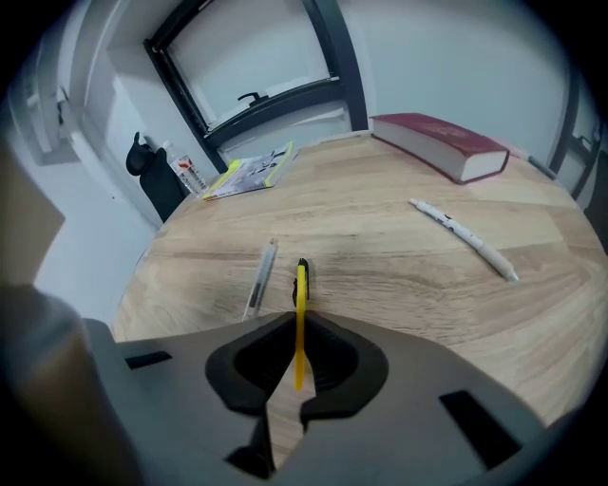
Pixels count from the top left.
1. How far does the grey pen near (259, 278) lie from the point of view of this shot?
approx. 14.8 cm
2. Please determine whether the desk near (398, 276) is closer to the camera than point (223, 232). Write 1 for yes and 0 for no.
1
3. What's the distance between the desk near (398, 276) and the grey pen near (259, 278)?
approx. 13.4 cm
4. depth from camera for point (417, 250)
approx. 11.4 cm
5. Give the depth of point (413, 255) relative to the camera.
approx. 11.2 cm
